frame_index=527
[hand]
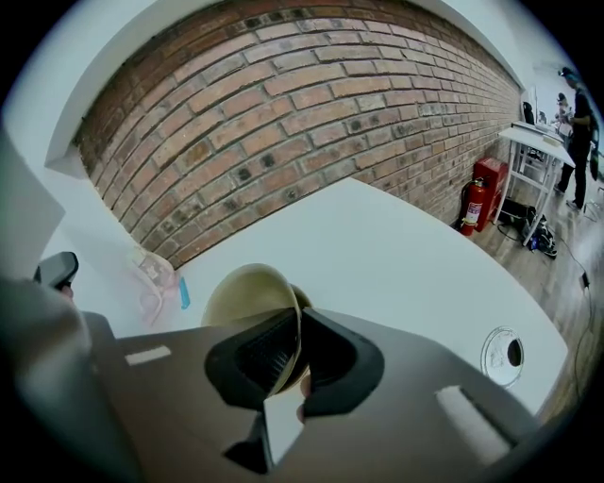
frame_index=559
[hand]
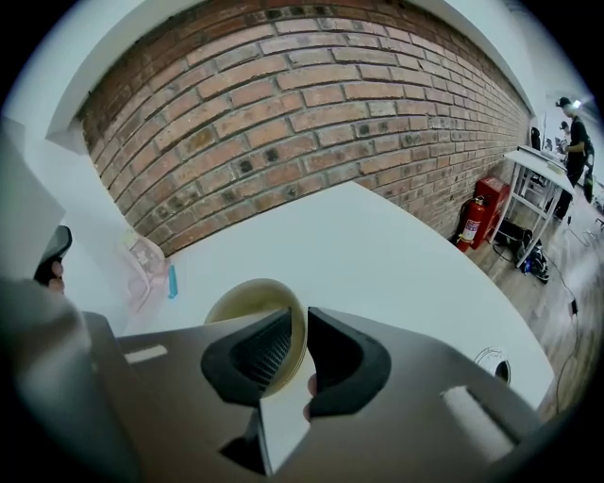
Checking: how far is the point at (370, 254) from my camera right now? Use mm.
215 mm
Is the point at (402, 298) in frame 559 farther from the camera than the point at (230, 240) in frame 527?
nope
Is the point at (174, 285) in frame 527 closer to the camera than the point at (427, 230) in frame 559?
nope
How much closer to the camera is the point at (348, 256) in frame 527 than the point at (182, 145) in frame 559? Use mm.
51 mm
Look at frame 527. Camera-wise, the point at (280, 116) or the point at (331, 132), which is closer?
the point at (280, 116)
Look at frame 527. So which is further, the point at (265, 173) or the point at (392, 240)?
the point at (265, 173)
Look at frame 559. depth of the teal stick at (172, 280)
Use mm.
302 mm
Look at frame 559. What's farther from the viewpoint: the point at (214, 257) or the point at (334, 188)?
the point at (334, 188)
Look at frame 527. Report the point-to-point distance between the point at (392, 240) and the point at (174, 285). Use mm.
595 mm
